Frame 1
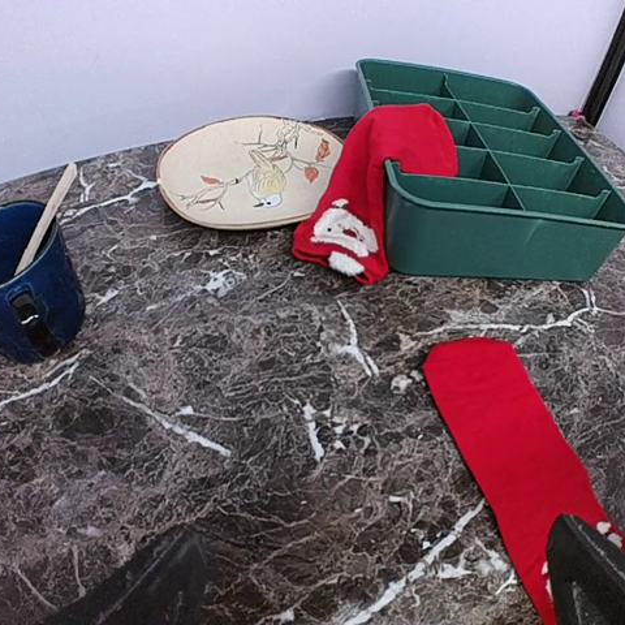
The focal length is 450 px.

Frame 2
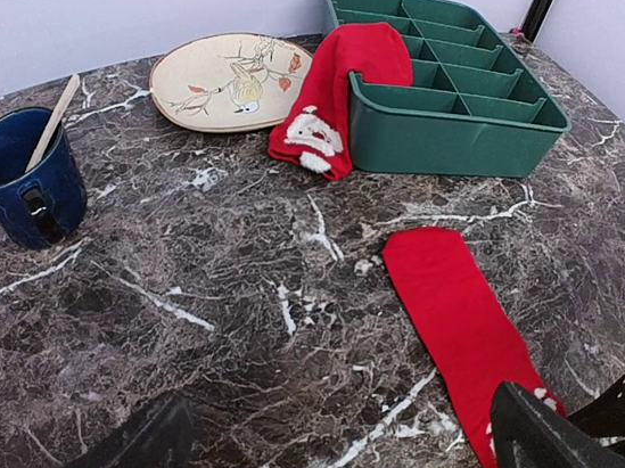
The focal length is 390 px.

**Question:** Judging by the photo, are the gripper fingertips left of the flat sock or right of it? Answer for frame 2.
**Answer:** Left.

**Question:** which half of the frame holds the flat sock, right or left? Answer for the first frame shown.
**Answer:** Right.

